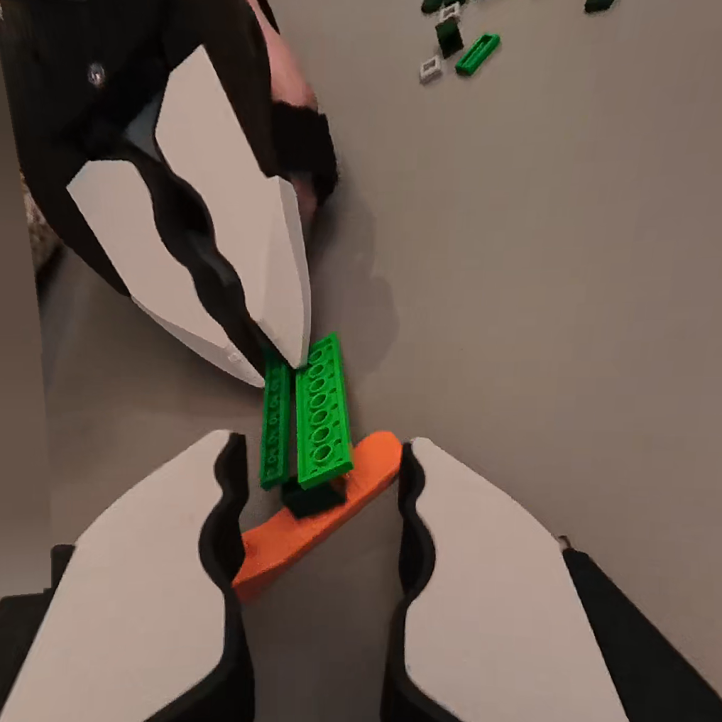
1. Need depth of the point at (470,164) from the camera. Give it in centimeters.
21.9 cm.
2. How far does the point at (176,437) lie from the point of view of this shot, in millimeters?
216 mm.
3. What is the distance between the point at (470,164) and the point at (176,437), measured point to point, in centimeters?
14.3 cm.
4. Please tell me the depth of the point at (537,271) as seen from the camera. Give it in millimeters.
179 mm.
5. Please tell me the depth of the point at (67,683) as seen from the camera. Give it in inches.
2.4 in.
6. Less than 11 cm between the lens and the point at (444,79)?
No.
